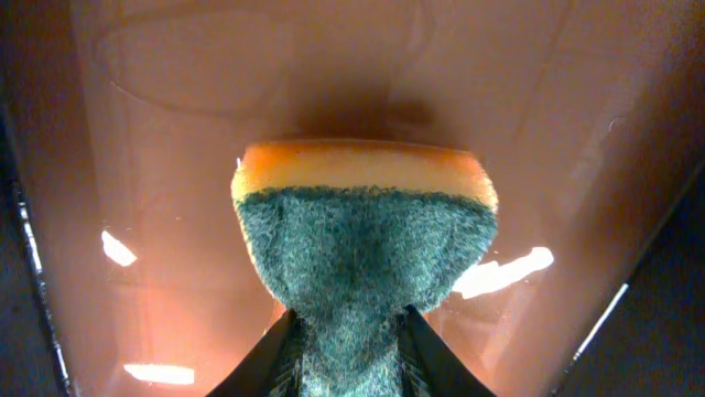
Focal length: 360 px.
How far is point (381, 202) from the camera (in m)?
0.07
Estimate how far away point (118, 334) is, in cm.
12.3
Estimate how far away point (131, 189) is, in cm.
9.9
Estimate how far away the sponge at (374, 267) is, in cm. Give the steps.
Physical size ~ 4.5 cm
Edge pixels: (256, 267), (467, 267)
Size in pixels = 467 - 256 = 211 px
Depth = focal length * physical size / size in pixels = 360 * 4.5 / 211 = 7.7 cm
